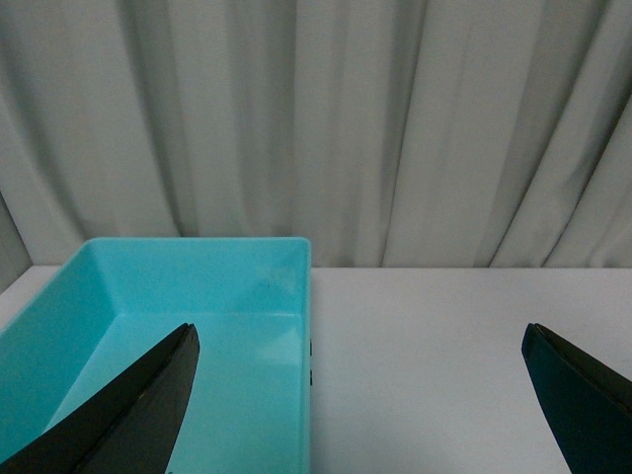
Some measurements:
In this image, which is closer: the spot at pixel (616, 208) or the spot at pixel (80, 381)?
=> the spot at pixel (80, 381)
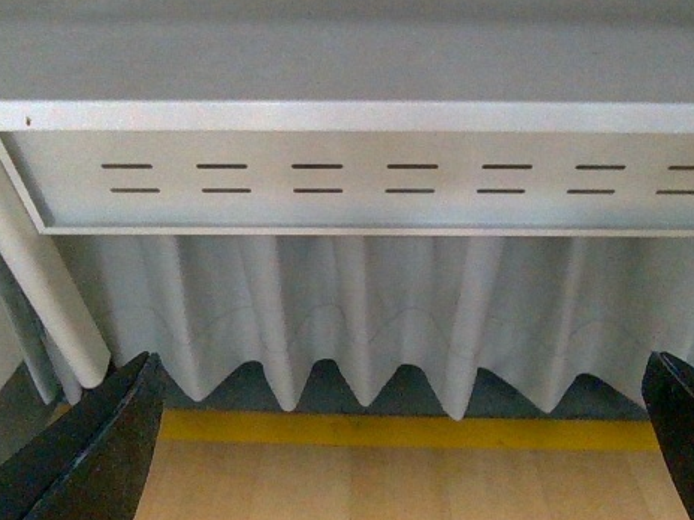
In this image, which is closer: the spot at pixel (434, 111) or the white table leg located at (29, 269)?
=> the spot at pixel (434, 111)
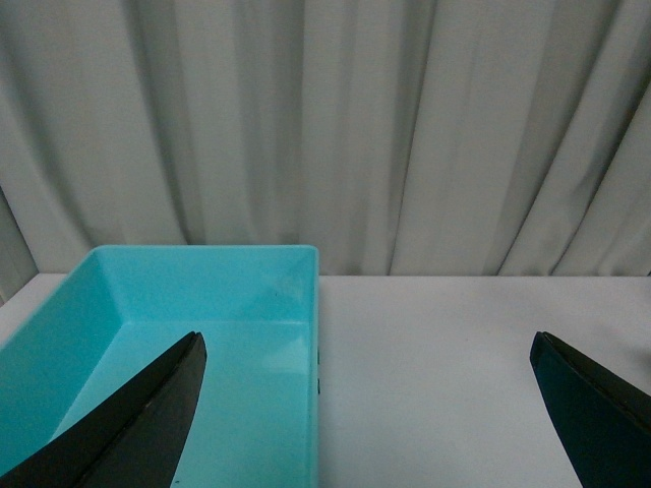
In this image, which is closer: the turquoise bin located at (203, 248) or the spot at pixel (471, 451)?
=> the spot at pixel (471, 451)
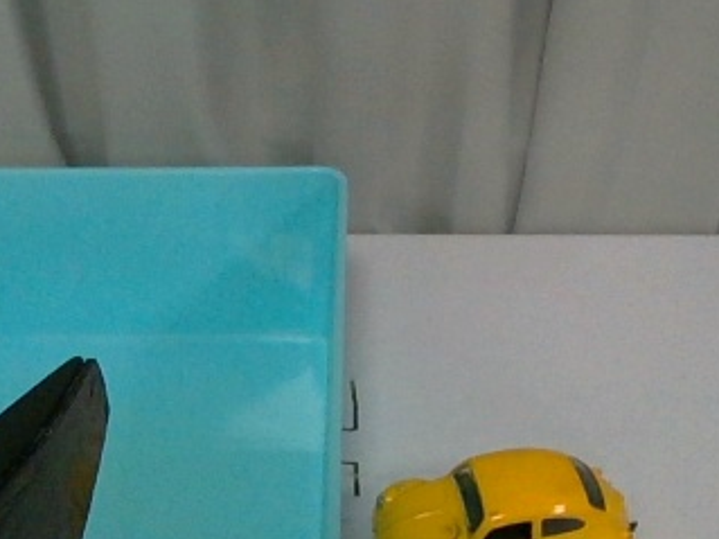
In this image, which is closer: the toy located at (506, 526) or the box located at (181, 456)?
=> the toy
